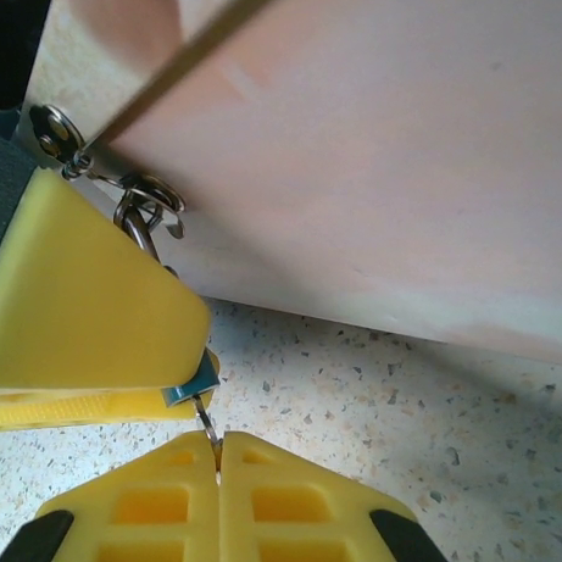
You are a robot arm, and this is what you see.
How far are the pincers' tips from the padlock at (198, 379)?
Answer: Around 0.7 in
